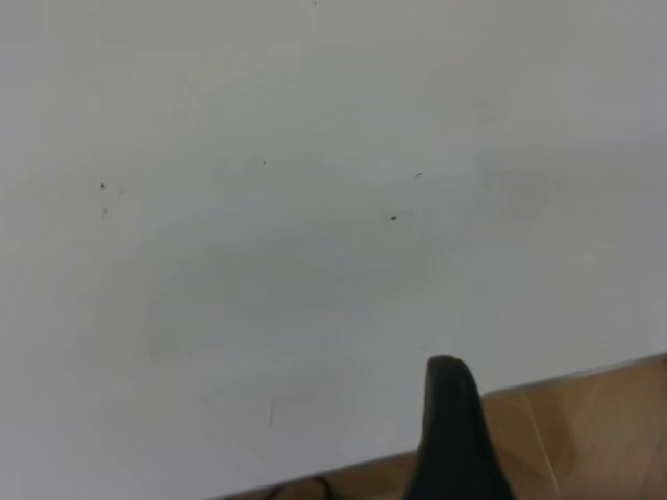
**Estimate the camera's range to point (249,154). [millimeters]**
475

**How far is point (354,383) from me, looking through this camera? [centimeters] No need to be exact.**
41

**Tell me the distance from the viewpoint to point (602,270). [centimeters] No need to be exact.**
45

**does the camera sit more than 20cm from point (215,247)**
Yes

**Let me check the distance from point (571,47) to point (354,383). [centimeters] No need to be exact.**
32

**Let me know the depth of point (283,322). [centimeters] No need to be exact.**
43

